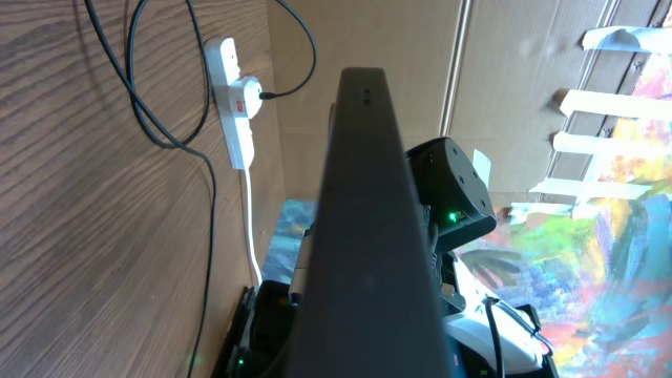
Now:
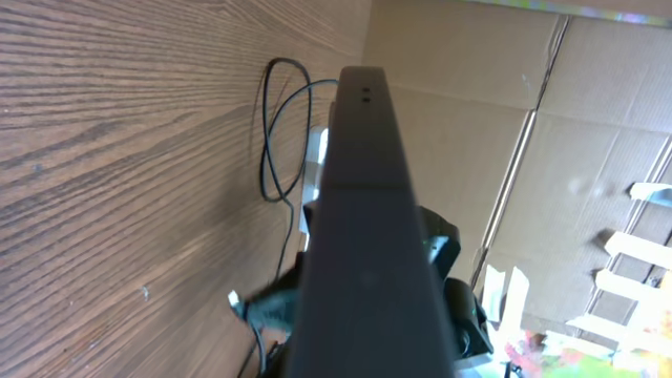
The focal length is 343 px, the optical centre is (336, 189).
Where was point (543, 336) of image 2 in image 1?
[509, 208]
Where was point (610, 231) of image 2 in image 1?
[564, 91]
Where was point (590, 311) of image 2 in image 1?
[550, 175]
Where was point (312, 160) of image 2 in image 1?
[219, 83]
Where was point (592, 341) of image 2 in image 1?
[553, 202]
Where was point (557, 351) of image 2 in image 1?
[522, 218]
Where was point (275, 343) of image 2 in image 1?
[244, 289]
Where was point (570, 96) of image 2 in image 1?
out of view
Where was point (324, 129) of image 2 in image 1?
[223, 40]
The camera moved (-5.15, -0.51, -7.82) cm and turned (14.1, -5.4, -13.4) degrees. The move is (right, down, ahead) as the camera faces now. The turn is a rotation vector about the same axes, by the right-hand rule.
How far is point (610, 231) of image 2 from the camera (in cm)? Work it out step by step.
Same point in image 1: (564, 91)
Lens distortion: small
Without the rotation = (564, 91) rotated by (-14.1, 5.4, 13.4) degrees = (616, 235)
Parallax in x = 616 - 610 = 6 px, too small to triangulate
Estimated depth ≈ 86.3 cm
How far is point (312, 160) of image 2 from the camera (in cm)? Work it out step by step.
Same point in image 1: (219, 83)
Lens distortion: small
Without the rotation = (219, 83) rotated by (-14.1, 5.4, 13.4) degrees = (275, 153)
Parallax in x = 275 - 312 = -37 px
Pixels from centre = 275 - 336 = -61 px
Depth = (focal length · move right - pixels from centre · move ahead) / parallax = (343 · (-5.15) - (-61) · (-7.82)) / (-37) = (-1766.45 - 477.02) / (-37) = -2243.47 / (-37) = 60.6 cm
